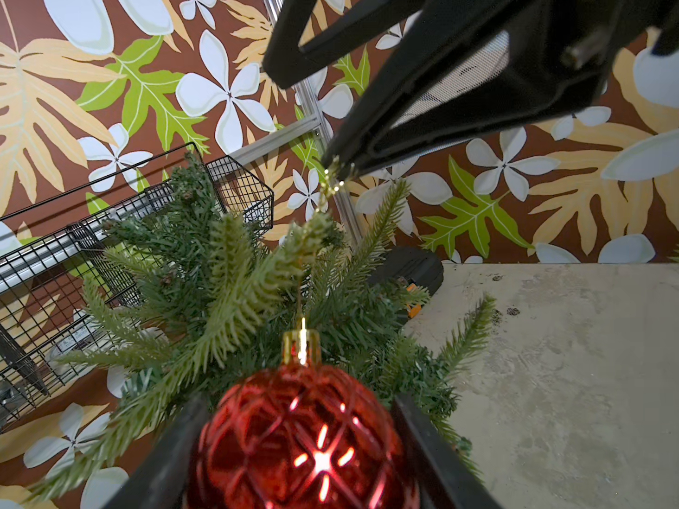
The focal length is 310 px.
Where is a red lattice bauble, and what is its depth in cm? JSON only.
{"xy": [280, 464], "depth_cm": 6.4}
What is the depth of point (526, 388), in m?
0.41
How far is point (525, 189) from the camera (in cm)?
60.6
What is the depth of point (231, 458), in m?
0.07
